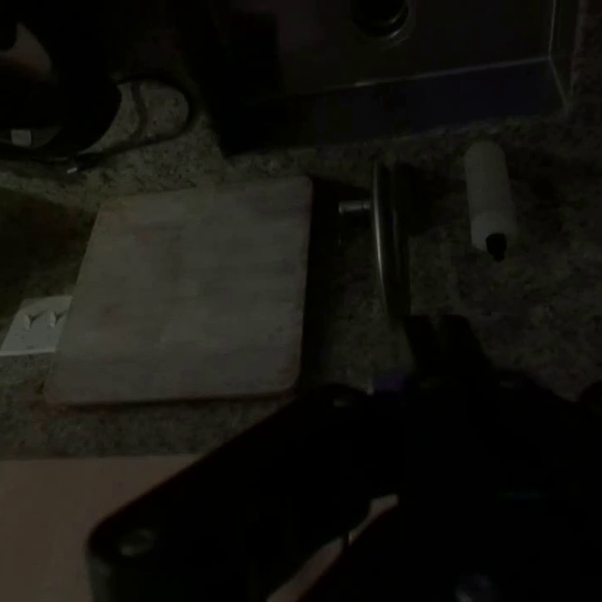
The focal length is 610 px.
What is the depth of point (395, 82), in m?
1.018
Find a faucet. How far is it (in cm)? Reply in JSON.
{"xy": [387, 233], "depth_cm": 66.9}
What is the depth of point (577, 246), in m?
0.882
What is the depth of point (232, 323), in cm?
87.6
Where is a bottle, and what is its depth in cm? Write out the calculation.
Location: (489, 188)
Endpoints: (466, 203), (512, 198)
Size in the image = sqrt((512 - 466)^2 + (203 - 198)^2) = 46 px
True size ≈ 6.2 cm
Depth = focal length * true size / size in the image = 610 * 6.2 / 46 = 82.2 cm
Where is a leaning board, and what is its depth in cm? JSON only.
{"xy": [192, 292], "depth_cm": 92.5}
